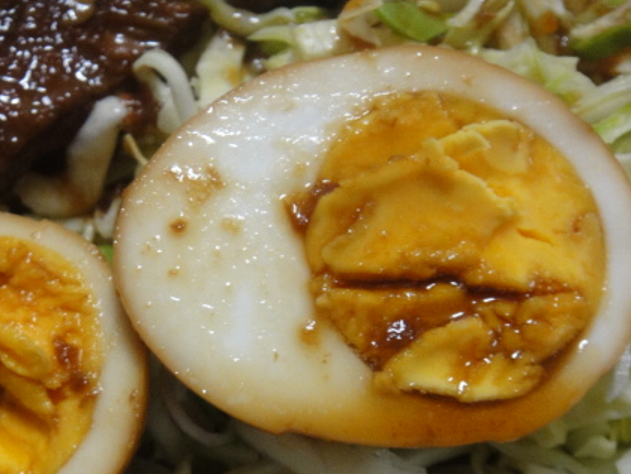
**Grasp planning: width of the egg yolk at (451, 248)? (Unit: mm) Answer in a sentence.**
A gripper closing on the egg yolk at (451, 248) needs an opening of about 33mm.

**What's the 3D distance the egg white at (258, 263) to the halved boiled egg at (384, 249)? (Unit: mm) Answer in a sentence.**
Taking depth into account, the egg white at (258, 263) and the halved boiled egg at (384, 249) are 13mm apart.

